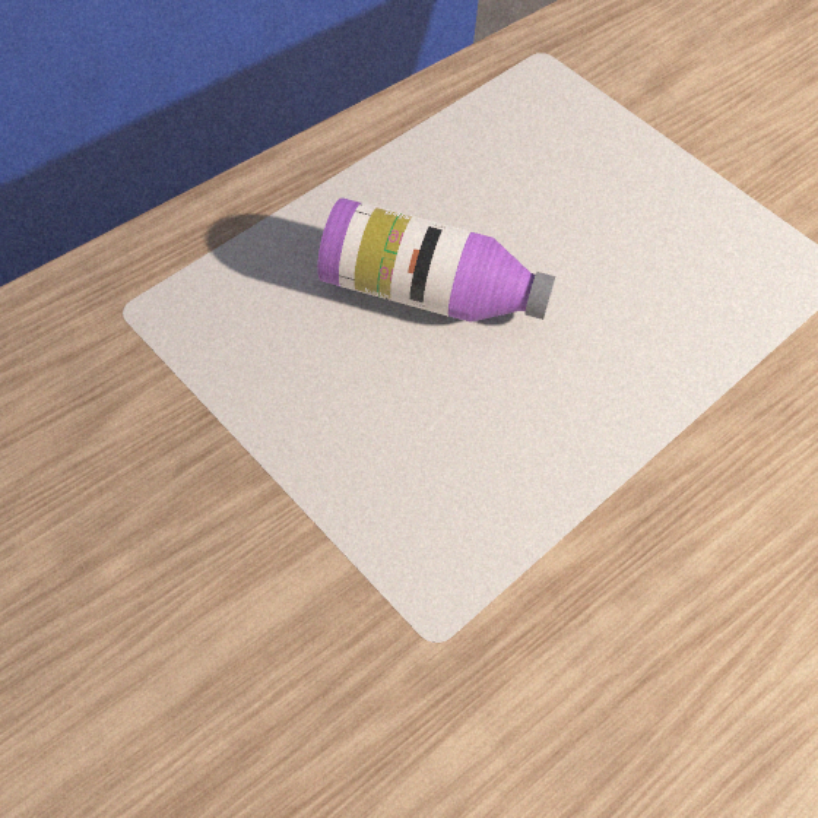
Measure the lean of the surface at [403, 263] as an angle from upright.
Roughly 45°.

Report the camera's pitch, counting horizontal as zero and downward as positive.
Roughly 58°.

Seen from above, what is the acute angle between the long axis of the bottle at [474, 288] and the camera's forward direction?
Roughly 77°.

